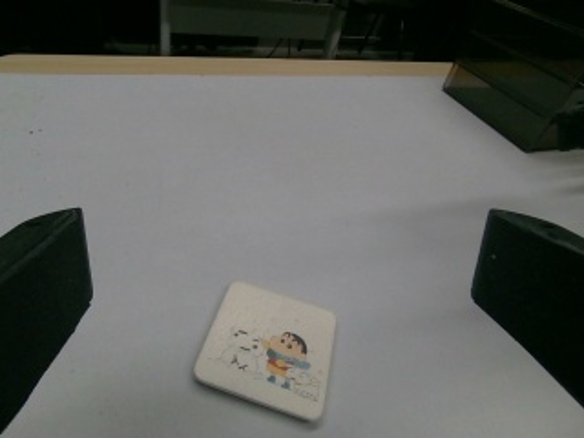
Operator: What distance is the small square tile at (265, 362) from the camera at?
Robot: Approx. 17.9cm
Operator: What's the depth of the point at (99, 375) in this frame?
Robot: Approx. 16.2cm
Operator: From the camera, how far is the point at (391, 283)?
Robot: Approx. 24.0cm
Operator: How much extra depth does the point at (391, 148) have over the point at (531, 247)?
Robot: Approx. 27.6cm
